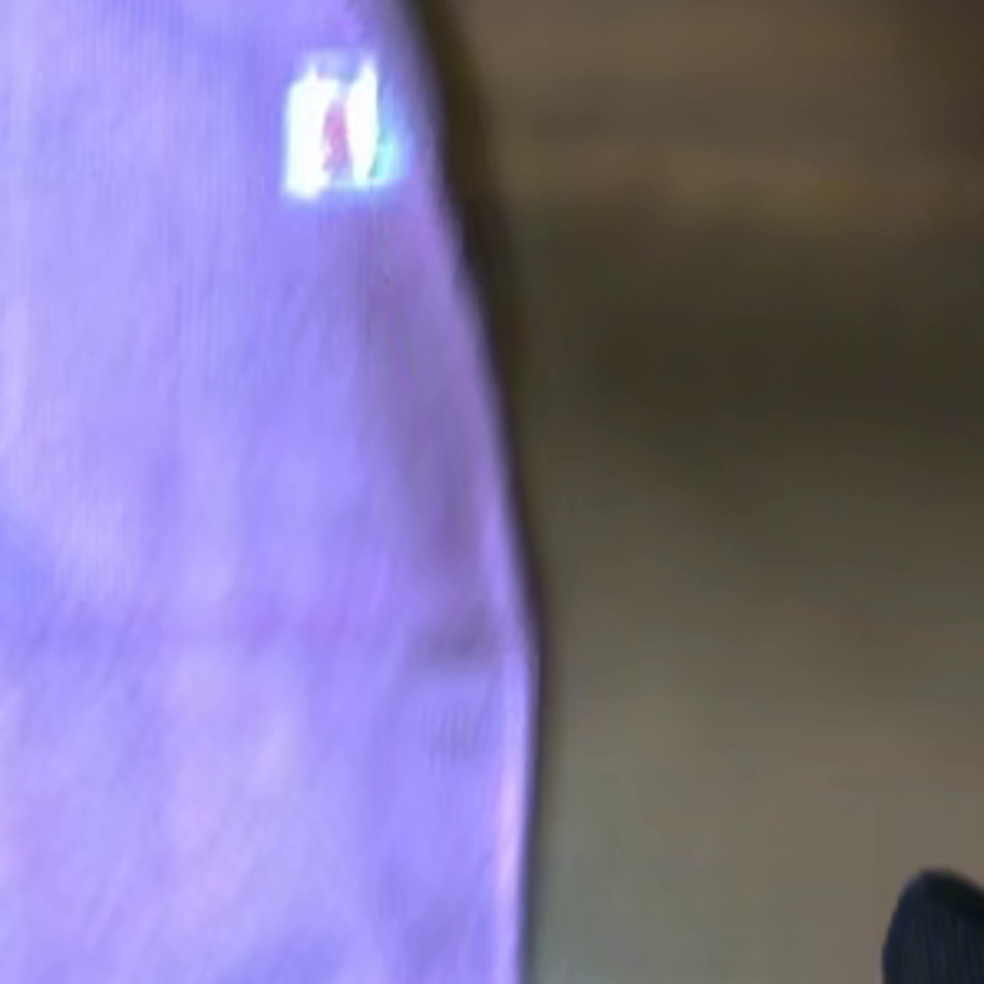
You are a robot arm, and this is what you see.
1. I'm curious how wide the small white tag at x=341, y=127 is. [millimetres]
21 millimetres
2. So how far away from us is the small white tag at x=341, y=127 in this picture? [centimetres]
21.4 centimetres
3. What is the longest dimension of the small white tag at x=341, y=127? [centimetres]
2.9 centimetres
